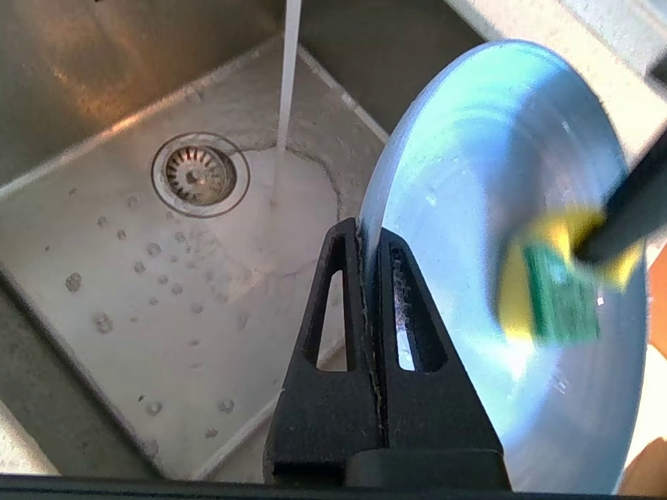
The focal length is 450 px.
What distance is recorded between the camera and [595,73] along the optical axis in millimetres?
463

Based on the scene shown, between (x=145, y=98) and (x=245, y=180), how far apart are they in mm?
153

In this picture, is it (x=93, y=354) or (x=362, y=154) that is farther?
(x=362, y=154)

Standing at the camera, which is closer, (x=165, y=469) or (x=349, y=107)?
(x=165, y=469)

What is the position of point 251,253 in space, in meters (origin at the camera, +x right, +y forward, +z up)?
(-0.097, 0.526, -0.005)

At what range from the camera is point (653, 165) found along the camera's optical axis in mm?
177

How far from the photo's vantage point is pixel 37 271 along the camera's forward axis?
1.454 feet

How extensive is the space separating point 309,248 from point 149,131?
9.47 inches

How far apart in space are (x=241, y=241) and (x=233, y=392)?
17.1cm

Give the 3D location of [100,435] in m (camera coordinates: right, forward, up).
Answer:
(-0.206, 0.388, -0.164)

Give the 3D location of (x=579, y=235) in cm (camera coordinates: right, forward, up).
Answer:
(10.6, 19.8, 0.6)

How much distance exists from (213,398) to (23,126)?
0.330 m

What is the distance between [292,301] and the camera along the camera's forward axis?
1.709ft

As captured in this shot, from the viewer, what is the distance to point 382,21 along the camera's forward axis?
1.779ft

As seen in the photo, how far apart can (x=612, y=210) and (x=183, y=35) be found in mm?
485

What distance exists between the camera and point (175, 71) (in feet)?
1.767

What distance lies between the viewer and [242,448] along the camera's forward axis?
44.7cm

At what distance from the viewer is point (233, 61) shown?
0.605m

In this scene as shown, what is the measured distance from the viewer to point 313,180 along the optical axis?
0.586 meters

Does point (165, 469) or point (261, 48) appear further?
point (261, 48)

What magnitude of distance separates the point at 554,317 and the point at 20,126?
1.604 ft
